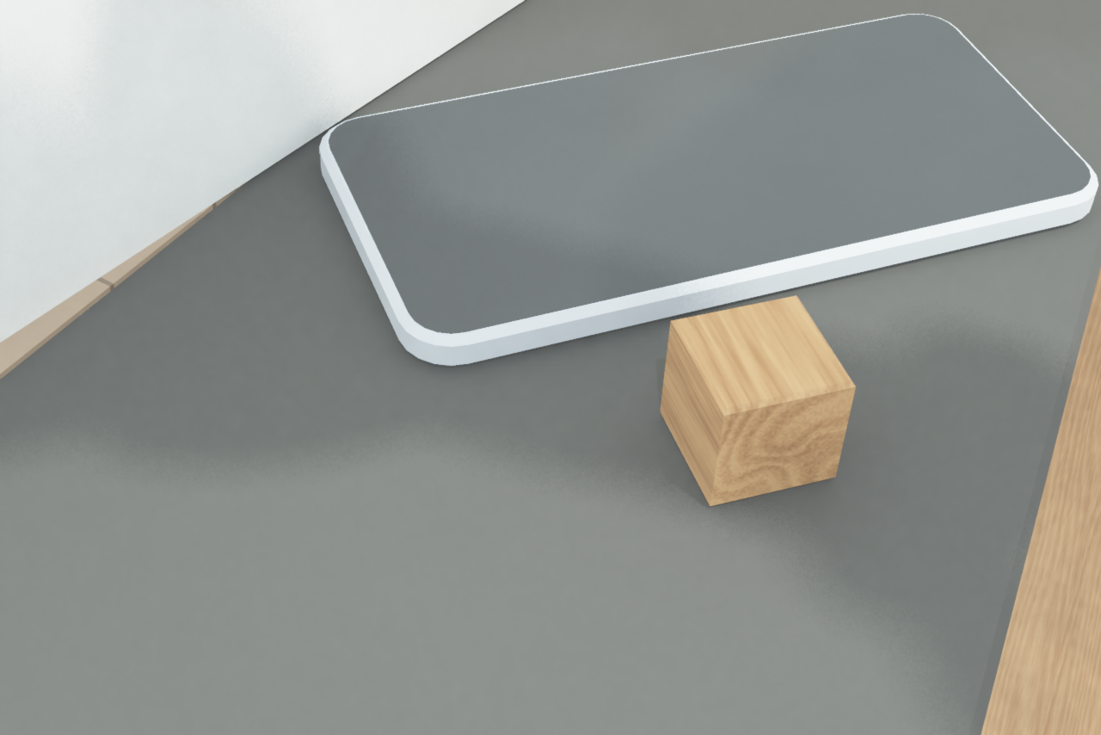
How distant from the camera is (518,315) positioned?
0.341 meters

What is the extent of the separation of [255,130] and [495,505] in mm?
108

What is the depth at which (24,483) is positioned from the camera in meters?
0.316

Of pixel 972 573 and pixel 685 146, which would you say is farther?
pixel 685 146

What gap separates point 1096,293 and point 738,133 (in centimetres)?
152.5

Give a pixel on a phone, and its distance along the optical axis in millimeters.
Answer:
(691, 183), 373 millimeters

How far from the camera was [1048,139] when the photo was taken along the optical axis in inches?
15.34

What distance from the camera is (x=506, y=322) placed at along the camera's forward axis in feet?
1.114

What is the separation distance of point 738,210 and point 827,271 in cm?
2.3

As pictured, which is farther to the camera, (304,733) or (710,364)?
(710,364)

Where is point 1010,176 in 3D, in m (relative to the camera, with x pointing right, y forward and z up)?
(0.099, 0.380, 0.041)

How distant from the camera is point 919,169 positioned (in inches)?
14.95

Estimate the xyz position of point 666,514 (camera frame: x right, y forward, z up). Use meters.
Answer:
(0.021, 0.317, -0.026)

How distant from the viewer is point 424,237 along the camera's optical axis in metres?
0.357

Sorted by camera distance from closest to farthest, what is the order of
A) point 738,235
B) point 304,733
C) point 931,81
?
point 304,733, point 738,235, point 931,81

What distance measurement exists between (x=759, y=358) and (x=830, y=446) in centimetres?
2.2

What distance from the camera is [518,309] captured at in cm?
34.2

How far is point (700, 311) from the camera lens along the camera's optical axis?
14.03 inches
